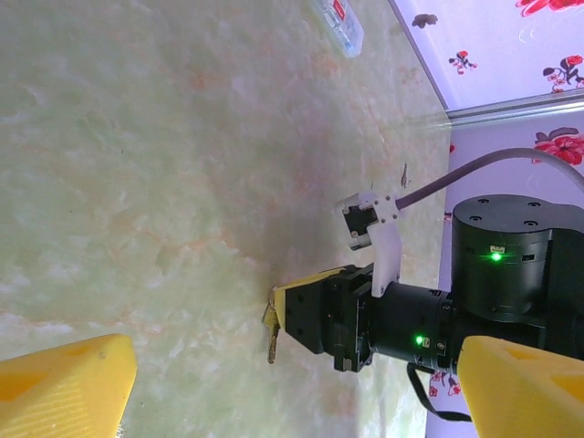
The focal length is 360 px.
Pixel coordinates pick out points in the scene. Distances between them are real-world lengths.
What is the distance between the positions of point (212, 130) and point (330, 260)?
20.9cm

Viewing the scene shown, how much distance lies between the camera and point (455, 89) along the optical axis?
2.573ft

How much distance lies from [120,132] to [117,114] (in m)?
0.011

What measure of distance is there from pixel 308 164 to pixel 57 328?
265 millimetres

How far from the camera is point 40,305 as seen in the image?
188 millimetres

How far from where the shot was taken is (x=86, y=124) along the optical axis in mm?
206

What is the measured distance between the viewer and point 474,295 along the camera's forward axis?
21.3cm

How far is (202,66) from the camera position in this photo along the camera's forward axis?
271 mm

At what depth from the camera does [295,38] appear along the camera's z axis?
0.364 meters

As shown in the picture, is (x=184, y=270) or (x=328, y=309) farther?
(x=328, y=309)

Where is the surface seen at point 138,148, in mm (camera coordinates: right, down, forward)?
(-100, -46, 231)

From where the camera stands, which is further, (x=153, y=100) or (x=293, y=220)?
(x=293, y=220)

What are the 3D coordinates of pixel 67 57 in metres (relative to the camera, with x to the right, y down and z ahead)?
(-0.125, -0.090, 0.198)

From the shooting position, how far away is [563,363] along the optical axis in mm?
74

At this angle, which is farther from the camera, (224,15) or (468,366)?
(224,15)

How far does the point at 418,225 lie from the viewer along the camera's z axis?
0.658 meters

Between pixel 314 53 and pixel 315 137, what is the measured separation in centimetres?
9.2

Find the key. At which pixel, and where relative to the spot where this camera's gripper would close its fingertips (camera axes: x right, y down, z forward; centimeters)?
(274, 329), offset (-1.8, 7.5, 24.2)
